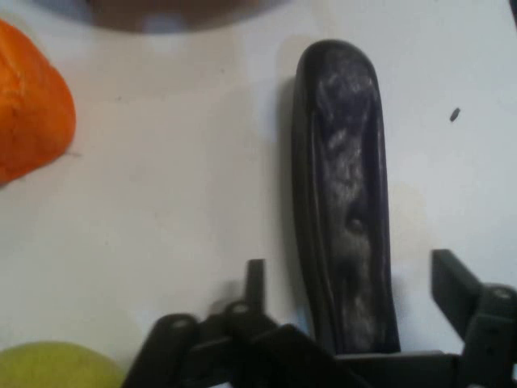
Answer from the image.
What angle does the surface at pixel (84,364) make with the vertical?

roughly 14 deg

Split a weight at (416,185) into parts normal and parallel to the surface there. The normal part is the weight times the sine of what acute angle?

roughly 90 deg

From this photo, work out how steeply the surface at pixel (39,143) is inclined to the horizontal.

roughly 82 deg

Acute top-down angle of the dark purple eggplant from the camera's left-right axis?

roughly 89 deg

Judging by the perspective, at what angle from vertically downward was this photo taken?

roughly 14 deg

